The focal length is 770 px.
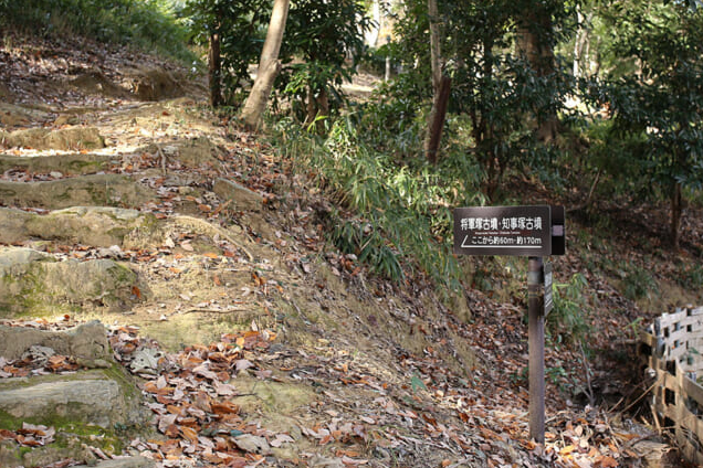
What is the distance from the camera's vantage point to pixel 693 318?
11.2m

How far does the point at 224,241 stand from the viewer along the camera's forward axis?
6.78 m

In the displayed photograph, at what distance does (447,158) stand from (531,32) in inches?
114

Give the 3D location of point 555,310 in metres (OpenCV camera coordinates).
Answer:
(2.79, 1.05, 10.60)

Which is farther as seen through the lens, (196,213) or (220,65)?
(220,65)

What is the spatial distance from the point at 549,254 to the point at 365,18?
5843 millimetres

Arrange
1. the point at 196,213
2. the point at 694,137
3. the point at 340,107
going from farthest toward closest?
the point at 694,137 > the point at 340,107 > the point at 196,213

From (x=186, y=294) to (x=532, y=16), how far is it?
328 inches

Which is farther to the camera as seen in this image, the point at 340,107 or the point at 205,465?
the point at 340,107

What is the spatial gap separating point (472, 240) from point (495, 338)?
3940 millimetres

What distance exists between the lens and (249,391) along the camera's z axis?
4.77 m

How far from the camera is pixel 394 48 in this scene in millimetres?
12116

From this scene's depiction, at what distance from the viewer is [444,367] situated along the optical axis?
795cm

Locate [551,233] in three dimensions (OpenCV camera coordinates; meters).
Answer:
(1.52, -0.01, 5.86)

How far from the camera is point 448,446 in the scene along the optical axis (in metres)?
5.33

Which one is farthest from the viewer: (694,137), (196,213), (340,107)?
(694,137)

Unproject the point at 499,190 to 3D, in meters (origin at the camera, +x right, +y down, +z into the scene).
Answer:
(2.53, -0.75, 13.17)

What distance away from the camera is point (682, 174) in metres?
13.0

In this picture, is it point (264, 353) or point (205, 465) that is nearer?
point (205, 465)

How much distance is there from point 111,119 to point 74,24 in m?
5.70

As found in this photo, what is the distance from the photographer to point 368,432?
4862 mm

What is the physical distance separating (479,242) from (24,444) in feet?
12.1

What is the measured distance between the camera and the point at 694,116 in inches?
517
